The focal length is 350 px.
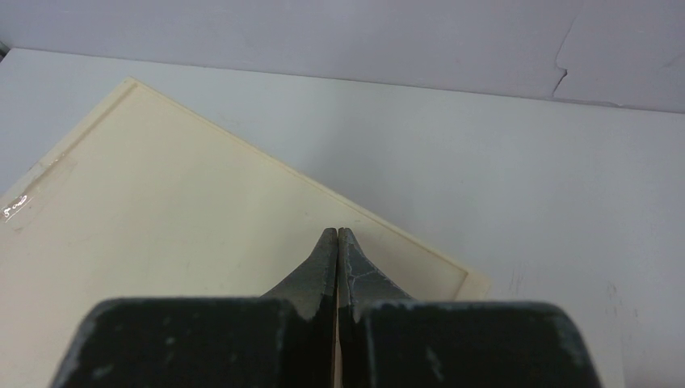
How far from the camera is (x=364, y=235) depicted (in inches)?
6.12

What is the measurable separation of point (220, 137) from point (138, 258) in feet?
0.233

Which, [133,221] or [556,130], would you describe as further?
[556,130]

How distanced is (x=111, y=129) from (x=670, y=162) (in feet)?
1.795

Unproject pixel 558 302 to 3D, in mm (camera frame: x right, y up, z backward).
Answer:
(220, -108, -350)

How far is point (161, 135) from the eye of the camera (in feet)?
0.620

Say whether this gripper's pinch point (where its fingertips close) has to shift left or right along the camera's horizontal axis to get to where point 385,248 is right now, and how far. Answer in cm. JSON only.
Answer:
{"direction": "right", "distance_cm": 2.1}

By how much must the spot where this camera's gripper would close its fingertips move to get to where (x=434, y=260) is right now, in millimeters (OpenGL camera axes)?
(42, -11, 1)

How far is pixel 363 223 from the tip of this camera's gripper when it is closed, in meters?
0.015

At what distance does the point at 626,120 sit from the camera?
42.6cm

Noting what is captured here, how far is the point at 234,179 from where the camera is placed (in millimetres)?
173

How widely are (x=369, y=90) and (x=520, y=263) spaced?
0.952ft

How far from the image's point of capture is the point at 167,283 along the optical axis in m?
0.156

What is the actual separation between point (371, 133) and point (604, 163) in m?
0.276

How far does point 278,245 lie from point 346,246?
1.95 inches

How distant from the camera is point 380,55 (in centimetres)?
44.5

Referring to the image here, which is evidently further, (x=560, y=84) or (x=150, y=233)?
(x=560, y=84)

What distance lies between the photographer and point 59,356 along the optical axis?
14.8 centimetres

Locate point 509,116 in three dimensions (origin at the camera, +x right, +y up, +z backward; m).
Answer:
(0.215, 0.100, -0.444)

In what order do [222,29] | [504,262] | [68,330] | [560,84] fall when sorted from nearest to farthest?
[68,330] < [504,262] < [560,84] < [222,29]

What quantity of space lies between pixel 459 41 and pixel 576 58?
0.129 m

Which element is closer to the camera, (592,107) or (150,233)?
(150,233)

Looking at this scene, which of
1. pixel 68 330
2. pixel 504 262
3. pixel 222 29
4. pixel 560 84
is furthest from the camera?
pixel 222 29

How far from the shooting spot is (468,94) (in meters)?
0.465

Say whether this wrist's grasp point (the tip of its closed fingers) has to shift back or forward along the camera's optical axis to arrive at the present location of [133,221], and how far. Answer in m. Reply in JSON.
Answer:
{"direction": "forward", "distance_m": 0.020}

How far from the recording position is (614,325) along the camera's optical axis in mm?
336

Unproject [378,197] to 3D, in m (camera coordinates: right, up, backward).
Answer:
(0.045, -0.003, -0.418)
